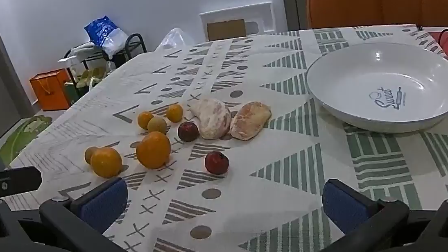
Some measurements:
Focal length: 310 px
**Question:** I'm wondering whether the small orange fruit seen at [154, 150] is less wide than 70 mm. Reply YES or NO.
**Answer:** YES

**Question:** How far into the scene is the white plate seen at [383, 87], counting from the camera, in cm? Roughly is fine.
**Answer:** 37 cm

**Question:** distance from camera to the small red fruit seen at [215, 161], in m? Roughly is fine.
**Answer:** 0.31 m

